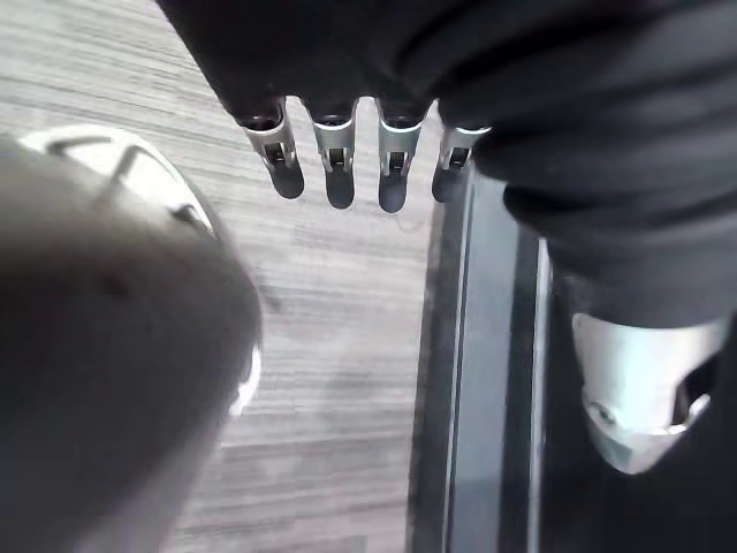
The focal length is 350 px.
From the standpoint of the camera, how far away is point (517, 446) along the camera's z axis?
0.556m

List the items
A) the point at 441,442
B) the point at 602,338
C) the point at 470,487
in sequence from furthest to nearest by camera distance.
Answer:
the point at 441,442, the point at 470,487, the point at 602,338

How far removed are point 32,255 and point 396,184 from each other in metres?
0.138

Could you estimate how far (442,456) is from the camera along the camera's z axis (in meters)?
0.551

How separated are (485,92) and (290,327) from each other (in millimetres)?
554

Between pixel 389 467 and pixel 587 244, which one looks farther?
pixel 389 467

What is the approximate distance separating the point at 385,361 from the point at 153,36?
1.995 ft

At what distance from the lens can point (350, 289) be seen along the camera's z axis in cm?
61.3

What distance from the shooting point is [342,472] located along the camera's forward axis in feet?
1.972

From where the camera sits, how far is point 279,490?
0.567 m

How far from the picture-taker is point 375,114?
626 mm

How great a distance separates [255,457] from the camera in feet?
1.824

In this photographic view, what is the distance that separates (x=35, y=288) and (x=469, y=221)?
53.2cm

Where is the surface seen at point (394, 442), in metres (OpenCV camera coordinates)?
(0.026, 0.281, 0.633)

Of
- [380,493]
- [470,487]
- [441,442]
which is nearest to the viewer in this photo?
[470,487]

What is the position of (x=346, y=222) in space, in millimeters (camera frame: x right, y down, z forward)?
(-59, -111, 611)

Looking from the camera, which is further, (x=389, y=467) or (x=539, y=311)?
(x=389, y=467)

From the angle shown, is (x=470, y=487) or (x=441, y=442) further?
(x=441, y=442)

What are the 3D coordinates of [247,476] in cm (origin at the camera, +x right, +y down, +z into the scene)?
(-20.8, 29.7, 55.2)

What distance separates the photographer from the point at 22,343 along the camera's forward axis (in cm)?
10.4

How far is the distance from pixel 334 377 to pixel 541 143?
1.896 ft

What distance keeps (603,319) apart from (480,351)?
48.4cm

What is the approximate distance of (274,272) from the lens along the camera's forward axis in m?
0.571
